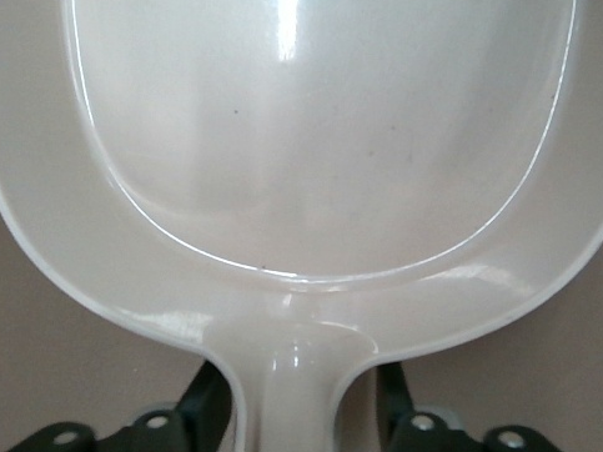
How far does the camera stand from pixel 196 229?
200mm

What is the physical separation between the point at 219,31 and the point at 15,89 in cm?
7.7

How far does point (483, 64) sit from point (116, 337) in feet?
0.626

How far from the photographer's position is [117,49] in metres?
0.199

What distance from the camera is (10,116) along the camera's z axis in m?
0.170

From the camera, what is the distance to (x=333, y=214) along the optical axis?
0.196 metres

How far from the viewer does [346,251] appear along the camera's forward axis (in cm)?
19.6

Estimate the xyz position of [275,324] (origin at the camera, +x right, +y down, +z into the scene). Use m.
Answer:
(-0.009, 0.034, 0.169)

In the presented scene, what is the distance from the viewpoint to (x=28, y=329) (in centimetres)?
21.6

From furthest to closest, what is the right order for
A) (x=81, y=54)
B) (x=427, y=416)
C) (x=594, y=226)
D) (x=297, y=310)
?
(x=81, y=54)
(x=297, y=310)
(x=594, y=226)
(x=427, y=416)

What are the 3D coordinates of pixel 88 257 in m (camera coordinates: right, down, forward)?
(-0.069, 0.010, 0.162)

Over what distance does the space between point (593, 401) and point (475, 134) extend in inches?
4.83

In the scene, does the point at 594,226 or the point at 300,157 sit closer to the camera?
the point at 594,226

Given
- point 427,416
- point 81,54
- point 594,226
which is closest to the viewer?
point 427,416

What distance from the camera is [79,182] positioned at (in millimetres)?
186

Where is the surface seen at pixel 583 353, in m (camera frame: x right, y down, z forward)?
(0.118, 0.054, 0.195)

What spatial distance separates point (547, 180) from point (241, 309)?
0.125m

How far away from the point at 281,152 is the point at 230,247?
0.044m

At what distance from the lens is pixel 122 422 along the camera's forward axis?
215 millimetres

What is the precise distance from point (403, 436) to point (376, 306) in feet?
0.220

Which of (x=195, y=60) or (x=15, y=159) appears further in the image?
(x=195, y=60)

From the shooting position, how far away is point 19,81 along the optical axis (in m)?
0.178

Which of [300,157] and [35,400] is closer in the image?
[300,157]
